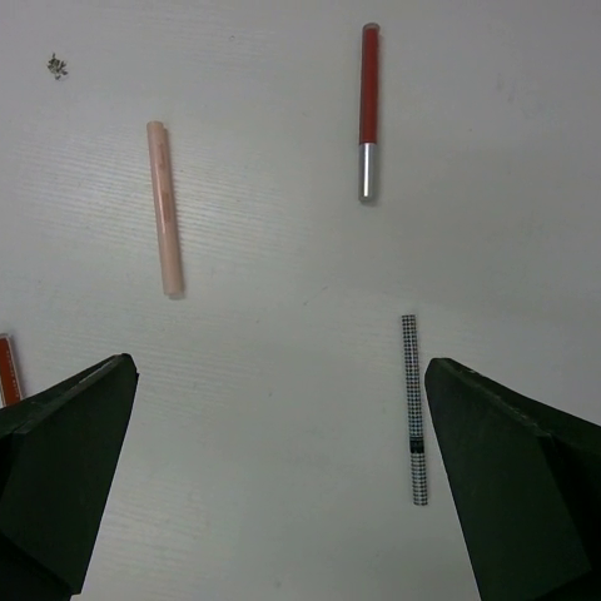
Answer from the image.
With a dark bar growing down from the image's top, would the red pencil at column 367, row 113 stay uncovered longer than the grey checked pencil at column 416, row 410?
no
If the gripper shifted slightly right, as seen from its camera, would its distance to the grey checked pencil at column 416, row 410 become smaller or larger?
smaller
Suppose this photo were printed on window glass so it reads correctly from indoors. Seen from outdoors, is the red pencil at column 367, row 113 to the left or right of the pink pencil at column 167, row 207?
left
In the picture, if the red pencil at column 367, row 113 slid a little to the right, would the sideways gap between the red pencil at column 367, row 113 and the pink pencil at column 167, row 207 widen?
yes
